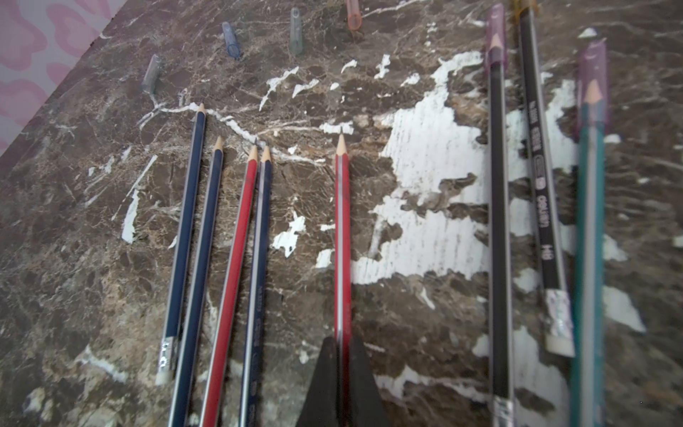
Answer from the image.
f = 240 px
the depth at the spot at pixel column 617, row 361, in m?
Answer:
0.078 m
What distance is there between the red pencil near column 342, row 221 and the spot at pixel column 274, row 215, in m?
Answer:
0.044 m
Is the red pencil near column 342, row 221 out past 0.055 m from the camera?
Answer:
Yes
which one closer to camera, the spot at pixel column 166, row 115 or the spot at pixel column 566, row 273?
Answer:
The spot at pixel column 566, row 273
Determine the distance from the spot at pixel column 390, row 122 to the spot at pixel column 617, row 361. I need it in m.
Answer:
0.127 m
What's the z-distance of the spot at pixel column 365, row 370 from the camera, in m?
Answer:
0.075 m
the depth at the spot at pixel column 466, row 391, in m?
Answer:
0.085 m
